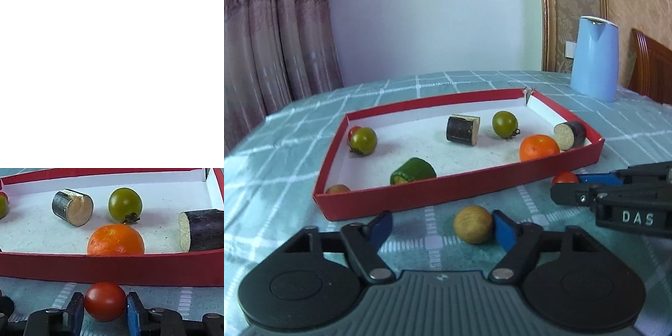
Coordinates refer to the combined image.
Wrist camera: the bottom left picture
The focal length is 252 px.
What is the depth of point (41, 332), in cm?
7.8
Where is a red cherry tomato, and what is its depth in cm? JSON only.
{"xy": [106, 300], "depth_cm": 13.5}
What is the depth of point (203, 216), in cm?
19.1
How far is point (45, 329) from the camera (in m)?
0.080
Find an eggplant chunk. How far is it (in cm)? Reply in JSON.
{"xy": [205, 230], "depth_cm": 18.5}
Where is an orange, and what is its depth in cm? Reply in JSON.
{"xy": [116, 240], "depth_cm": 19.0}
